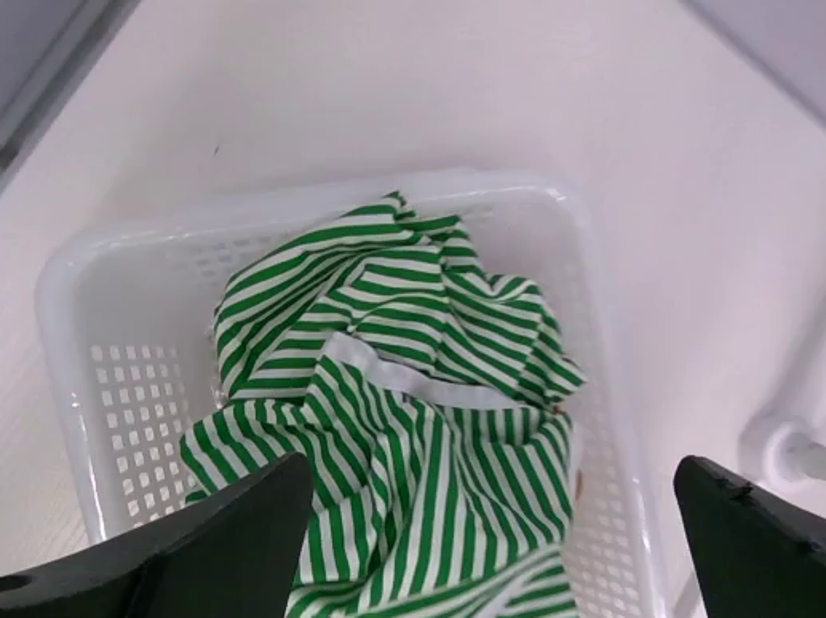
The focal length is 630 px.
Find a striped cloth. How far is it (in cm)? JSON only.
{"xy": [393, 278], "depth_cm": 29.4}
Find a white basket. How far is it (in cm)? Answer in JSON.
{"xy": [127, 296], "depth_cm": 29.0}
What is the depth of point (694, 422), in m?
0.465
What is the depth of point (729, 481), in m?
0.124
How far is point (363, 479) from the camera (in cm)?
28.2
